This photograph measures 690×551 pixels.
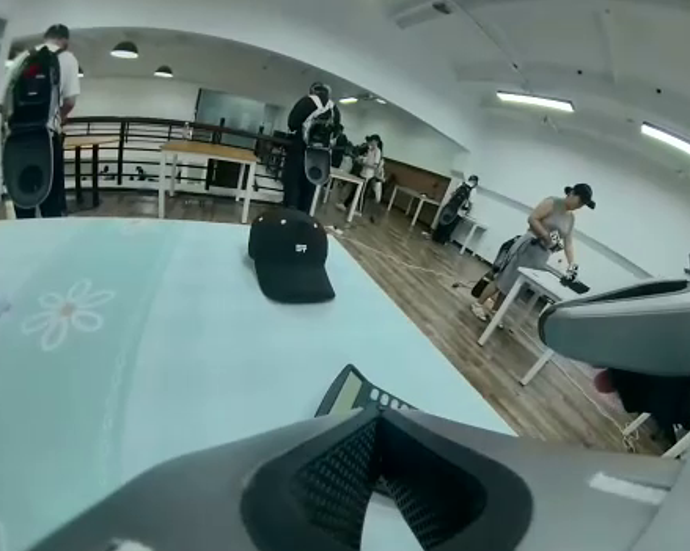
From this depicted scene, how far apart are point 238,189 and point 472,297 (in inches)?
142.24

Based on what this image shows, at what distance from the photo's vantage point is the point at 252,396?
0.255 meters

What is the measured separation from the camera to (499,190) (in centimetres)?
414.5

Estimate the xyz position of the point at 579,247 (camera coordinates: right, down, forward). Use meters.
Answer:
(3.937, -0.578, 2.898)

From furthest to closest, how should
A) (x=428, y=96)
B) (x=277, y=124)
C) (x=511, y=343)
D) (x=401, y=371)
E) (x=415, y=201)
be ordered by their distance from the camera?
(x=277, y=124) → (x=415, y=201) → (x=428, y=96) → (x=511, y=343) → (x=401, y=371)

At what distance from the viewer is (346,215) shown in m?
4.283

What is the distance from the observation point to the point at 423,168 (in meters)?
5.680

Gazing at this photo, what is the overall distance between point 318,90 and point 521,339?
11.553 ft

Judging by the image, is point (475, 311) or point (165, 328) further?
point (475, 311)

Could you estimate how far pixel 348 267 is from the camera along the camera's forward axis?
63.3cm

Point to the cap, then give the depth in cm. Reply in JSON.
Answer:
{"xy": [289, 256], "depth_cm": 48.1}

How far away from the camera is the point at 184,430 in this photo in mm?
195

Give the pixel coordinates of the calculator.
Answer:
(351, 393)

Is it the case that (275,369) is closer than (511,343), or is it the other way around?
(275,369)

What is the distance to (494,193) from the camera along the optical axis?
4.268 m

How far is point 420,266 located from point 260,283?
295.1 centimetres

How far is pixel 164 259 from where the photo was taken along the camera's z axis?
1.426 feet

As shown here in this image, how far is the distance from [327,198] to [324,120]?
2881 mm

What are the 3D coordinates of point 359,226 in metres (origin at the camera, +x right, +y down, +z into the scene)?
(0.224, -0.807, 3.886)
